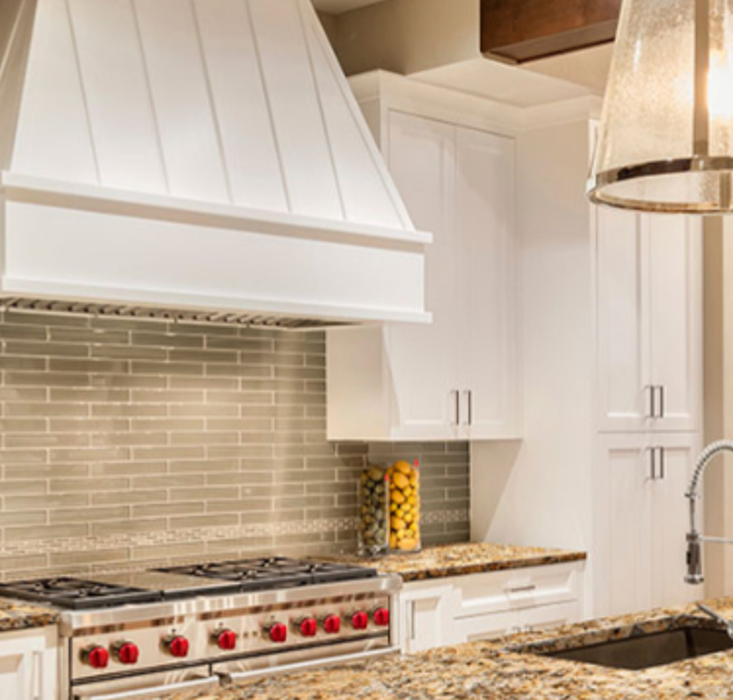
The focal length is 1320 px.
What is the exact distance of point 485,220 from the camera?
518 centimetres

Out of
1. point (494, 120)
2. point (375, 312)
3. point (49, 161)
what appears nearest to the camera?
point (49, 161)

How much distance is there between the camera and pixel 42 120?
3658mm

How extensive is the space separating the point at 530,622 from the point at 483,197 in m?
1.65

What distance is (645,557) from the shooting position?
17.2 feet

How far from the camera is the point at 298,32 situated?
4.51 meters

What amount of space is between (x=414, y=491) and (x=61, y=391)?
1.43 m

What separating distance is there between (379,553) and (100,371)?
1.27 m

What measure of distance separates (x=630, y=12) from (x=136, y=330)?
8.71ft

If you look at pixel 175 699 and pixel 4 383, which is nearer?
pixel 175 699

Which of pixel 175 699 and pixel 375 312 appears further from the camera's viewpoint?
pixel 375 312

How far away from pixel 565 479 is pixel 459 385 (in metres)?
0.56

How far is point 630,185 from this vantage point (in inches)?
93.8

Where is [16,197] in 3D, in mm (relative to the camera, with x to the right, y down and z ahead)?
(-912, -398, 3526)

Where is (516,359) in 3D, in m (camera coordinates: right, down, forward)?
(0.60, 0.04, 5.24)

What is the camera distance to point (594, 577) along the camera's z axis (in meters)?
5.00

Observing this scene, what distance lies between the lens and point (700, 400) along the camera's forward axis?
553cm

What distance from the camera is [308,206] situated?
425cm

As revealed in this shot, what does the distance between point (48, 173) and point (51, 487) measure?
1094 millimetres

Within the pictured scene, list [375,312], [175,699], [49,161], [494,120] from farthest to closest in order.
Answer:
[494,120], [375,312], [49,161], [175,699]

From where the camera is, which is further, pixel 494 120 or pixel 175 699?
pixel 494 120

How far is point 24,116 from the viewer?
11.9ft

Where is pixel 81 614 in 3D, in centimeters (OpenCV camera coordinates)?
(-76, 71, 356)
